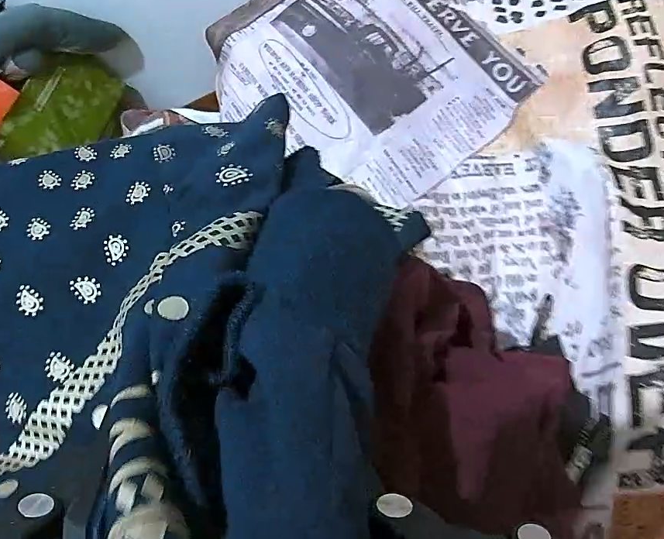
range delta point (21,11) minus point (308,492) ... 0.935 meters
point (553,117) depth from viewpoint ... 0.307 meters
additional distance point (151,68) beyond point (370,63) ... 1.024 meters
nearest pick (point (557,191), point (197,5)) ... Point (557,191)
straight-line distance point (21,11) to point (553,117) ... 1.376 meters
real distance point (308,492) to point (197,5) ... 1.410 meters
